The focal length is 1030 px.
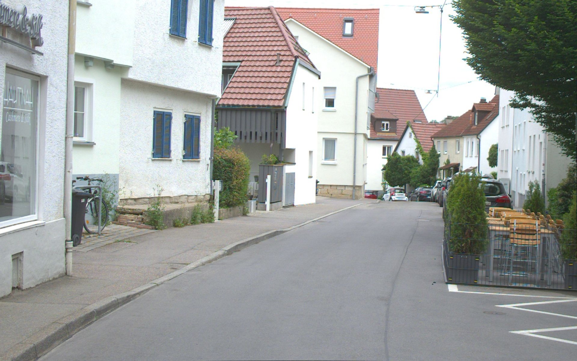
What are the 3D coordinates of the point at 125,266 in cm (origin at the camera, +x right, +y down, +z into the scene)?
(-235, 129, 1506)

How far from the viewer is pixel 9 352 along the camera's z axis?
7710 mm

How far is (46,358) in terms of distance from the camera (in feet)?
25.8

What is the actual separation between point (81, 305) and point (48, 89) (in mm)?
2773

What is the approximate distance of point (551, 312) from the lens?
11855 mm

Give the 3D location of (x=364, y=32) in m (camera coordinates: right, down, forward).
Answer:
(4.91, -9.09, 65.18)

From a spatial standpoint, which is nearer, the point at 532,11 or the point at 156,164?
the point at 532,11

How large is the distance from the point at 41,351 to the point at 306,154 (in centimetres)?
3342

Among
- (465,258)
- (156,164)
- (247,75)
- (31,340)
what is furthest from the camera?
(247,75)

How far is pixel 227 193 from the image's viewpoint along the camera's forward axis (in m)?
28.3

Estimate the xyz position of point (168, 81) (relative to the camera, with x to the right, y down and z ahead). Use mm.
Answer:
(-2627, -2116, 22954)

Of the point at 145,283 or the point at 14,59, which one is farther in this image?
the point at 145,283

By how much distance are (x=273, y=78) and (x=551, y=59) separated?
20.3m

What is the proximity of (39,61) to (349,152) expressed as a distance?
1901 inches

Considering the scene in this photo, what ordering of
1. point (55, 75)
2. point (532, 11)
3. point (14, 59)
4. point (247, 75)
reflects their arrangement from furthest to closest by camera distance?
point (247, 75), point (532, 11), point (55, 75), point (14, 59)

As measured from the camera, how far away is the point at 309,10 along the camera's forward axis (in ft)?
218

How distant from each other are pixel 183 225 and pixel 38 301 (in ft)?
39.5

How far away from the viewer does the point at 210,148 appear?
2569 cm

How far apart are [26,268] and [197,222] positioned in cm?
1255

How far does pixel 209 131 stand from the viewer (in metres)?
25.6

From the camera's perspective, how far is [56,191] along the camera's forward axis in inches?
477

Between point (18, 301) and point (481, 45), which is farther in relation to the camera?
point (481, 45)

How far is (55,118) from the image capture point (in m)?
11.9
